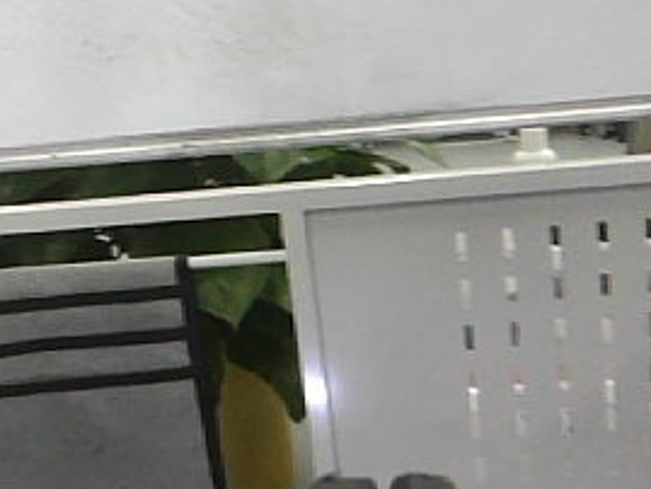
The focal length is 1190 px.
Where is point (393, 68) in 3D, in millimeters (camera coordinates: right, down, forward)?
(56, -143, 971)

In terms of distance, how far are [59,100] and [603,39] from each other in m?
0.45

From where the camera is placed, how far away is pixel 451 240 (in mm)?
1012

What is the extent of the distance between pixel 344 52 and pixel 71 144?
24.3 cm

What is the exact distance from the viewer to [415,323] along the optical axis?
1.04m

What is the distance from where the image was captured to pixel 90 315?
105.5 cm

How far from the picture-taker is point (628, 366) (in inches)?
40.66

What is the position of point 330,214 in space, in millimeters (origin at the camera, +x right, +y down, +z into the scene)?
(5, -25, 1014)

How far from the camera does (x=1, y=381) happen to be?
108.3 centimetres

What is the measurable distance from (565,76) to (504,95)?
51mm

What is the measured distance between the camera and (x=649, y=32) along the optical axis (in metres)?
0.94

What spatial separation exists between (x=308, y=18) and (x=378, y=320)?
269 mm

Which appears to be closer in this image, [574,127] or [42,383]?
[574,127]

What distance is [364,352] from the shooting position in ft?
3.46

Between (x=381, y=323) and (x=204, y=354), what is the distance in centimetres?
16.0

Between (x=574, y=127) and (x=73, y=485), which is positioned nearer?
(x=574, y=127)

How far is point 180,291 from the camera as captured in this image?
104.2cm

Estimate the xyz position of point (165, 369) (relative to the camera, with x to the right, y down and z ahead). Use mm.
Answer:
(-140, 111, 1064)

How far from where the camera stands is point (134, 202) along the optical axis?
3.314 ft

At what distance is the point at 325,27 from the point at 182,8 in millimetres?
116

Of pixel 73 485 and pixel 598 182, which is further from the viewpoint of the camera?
pixel 73 485
